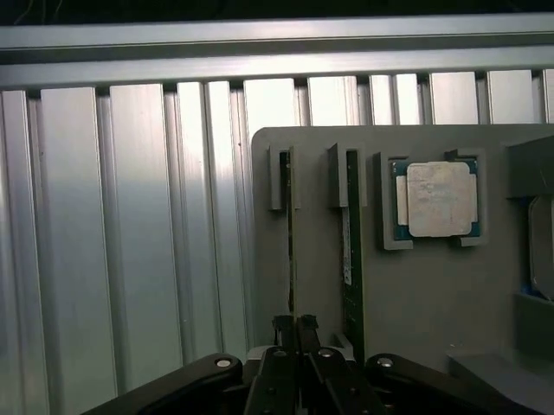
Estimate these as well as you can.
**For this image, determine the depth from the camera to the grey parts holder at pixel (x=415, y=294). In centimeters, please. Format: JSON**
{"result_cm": 20.7}

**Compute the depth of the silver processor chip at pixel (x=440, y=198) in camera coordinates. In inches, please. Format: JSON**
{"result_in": 7.7}

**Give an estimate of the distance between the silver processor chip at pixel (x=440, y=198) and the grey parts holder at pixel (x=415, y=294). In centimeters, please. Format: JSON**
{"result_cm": 6.0}

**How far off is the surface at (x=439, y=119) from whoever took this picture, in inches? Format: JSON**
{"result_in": 8.5}

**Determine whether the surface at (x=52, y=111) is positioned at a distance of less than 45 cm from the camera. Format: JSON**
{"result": true}

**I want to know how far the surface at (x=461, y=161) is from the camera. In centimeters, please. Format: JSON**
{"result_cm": 20.0}

